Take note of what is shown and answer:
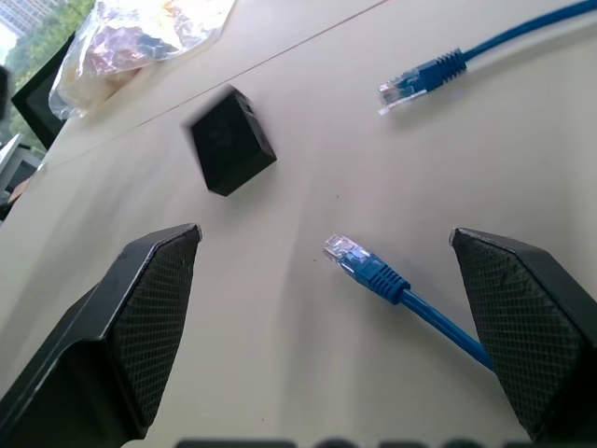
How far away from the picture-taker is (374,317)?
136 mm

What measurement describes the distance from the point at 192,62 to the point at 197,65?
17 millimetres

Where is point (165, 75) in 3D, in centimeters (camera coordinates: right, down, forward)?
(-14.6, -16.9, 41.6)

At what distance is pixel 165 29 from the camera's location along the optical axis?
16.29 inches

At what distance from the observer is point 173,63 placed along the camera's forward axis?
0.420 metres

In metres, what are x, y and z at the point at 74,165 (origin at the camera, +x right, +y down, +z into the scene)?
(-0.278, -0.074, 0.462)

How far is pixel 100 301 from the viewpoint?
0.205 ft

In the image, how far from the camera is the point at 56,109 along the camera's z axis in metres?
0.503

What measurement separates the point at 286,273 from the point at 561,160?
0.114 m

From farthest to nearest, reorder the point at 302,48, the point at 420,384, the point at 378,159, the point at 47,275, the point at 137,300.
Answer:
the point at 47,275 → the point at 302,48 → the point at 378,159 → the point at 420,384 → the point at 137,300

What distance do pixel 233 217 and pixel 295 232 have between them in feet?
0.167

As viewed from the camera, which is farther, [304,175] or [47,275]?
[47,275]

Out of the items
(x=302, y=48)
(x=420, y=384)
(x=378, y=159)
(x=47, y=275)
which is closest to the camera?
(x=420, y=384)

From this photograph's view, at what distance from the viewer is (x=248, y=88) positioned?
27.9 centimetres

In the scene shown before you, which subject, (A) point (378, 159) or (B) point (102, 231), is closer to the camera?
(A) point (378, 159)

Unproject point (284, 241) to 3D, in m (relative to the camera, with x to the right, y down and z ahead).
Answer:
(-0.005, 0.009, 0.181)

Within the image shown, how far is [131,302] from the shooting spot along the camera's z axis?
2.46 inches

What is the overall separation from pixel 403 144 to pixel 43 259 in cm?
38.5

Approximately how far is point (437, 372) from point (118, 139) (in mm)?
408

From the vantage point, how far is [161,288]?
73 millimetres

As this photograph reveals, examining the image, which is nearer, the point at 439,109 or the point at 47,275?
the point at 439,109

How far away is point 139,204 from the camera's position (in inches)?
11.88

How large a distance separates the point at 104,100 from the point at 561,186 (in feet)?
1.719
